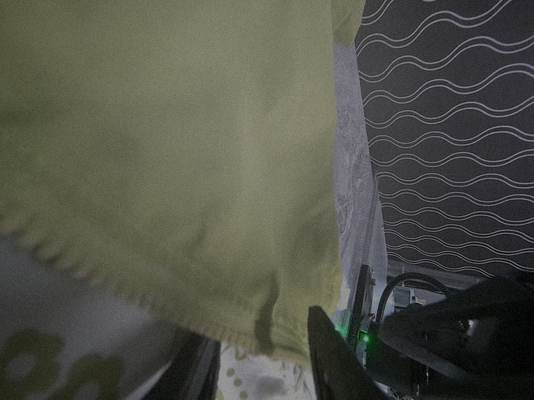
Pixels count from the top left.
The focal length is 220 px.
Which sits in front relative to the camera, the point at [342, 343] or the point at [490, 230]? Looks like the point at [342, 343].
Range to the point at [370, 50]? Somewhere near 13.7 inches.
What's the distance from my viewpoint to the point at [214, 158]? Depth: 3.0 inches.
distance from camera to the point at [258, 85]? I'd estimate 3.7 inches.
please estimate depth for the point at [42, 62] Looks like 1.7 inches.
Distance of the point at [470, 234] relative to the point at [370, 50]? About 16.7 inches.
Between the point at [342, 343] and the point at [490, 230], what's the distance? Roughly 22.8 inches.
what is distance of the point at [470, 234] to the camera Looks like 19.2 inches.
